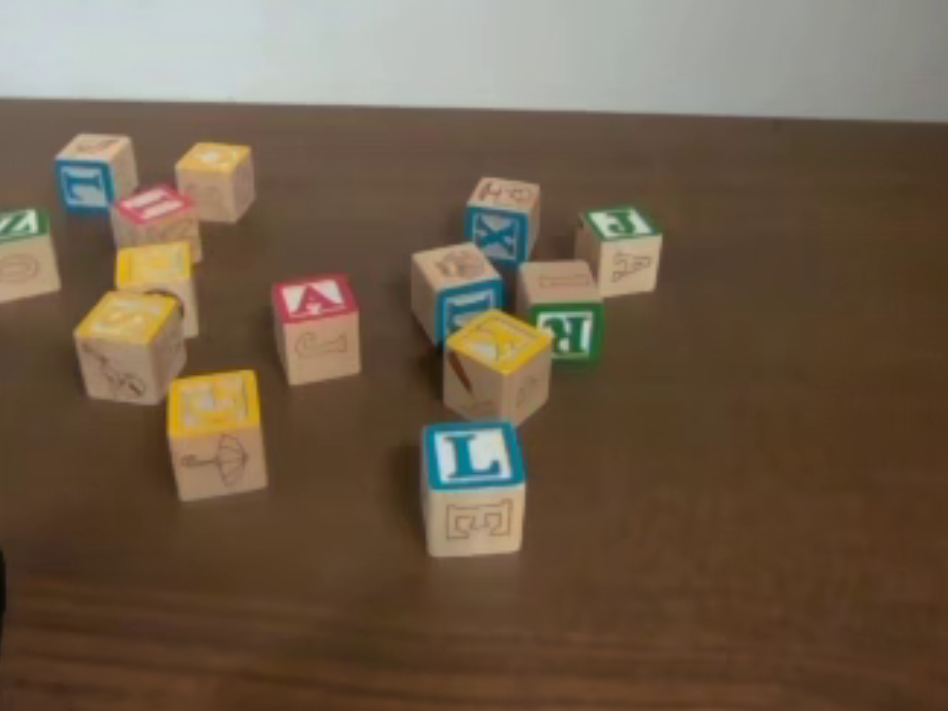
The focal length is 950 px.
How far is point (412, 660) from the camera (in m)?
0.274
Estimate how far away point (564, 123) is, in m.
0.610
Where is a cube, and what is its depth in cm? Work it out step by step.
Location: (468, 453)
Edges: (472, 423), (472, 555)
Apparent span = 555 - 423 = 132 px
True span ~ 4.2 cm
Distance = focal length * true span / apparent span = 950 * 4.2 / 132 = 30.2 cm
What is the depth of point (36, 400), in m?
0.370
